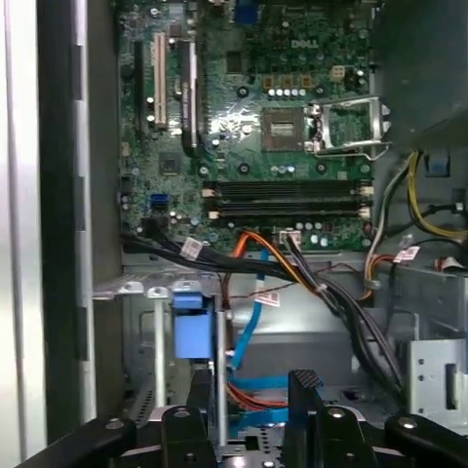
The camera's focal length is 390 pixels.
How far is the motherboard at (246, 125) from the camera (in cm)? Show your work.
Physical size ≈ 24.3 cm
Edge pixels: (122, 125), (373, 125)
Size in pixels = 373 - 122 = 251 px
Depth = focal length · physical size / size in pixels = 390 · 24.3 / 251 = 37.8 cm
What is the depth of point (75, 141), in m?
0.224
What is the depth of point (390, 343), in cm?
30.9
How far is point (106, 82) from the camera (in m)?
0.333
